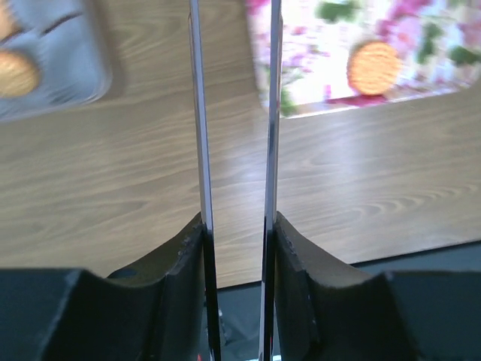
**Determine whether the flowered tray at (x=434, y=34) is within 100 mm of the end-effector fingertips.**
no

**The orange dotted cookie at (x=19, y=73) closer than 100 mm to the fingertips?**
no

